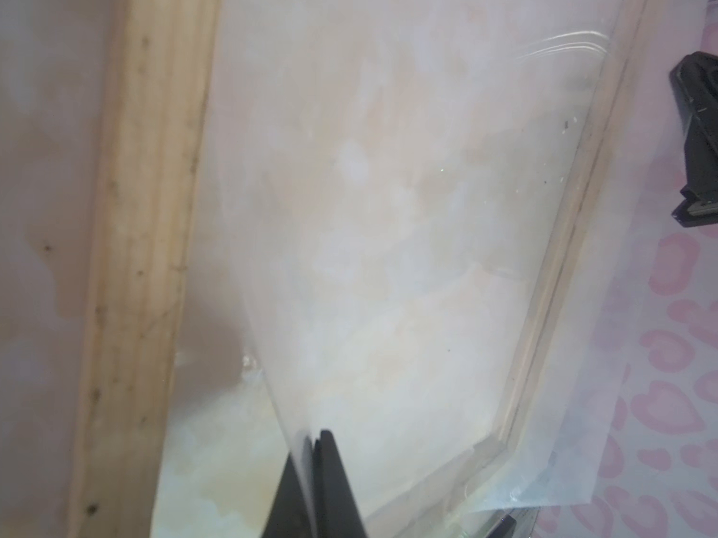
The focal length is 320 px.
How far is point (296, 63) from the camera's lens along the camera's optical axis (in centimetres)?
8.8

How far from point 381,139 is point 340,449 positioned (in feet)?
0.422

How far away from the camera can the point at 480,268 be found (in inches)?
8.23

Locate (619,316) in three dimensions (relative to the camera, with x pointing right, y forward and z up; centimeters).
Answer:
(42.6, 61.0, -7.3)

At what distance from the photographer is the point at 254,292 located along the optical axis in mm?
96

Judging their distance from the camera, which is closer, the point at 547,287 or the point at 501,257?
the point at 501,257

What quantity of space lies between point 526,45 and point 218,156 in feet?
0.589

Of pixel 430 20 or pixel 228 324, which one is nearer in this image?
pixel 228 324

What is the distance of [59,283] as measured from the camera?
6.0cm

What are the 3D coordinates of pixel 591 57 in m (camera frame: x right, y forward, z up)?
(0.161, 0.254, 0.140)

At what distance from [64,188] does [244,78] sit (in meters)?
0.048

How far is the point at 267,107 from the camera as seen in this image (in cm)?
8.5

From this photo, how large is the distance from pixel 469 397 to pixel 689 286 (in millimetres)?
519

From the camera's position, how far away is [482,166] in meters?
0.181

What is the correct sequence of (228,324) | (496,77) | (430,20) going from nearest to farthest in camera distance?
(228,324)
(430,20)
(496,77)

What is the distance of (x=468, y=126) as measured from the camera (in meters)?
0.161

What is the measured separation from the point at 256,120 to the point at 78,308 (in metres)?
0.061

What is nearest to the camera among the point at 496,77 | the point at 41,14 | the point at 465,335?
the point at 41,14

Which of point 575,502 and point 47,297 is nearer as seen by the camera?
point 47,297

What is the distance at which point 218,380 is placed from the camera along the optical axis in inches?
3.72

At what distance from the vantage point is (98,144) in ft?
0.195

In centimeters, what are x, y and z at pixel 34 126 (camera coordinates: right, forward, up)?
(-6.2, 5.2, 2.5)
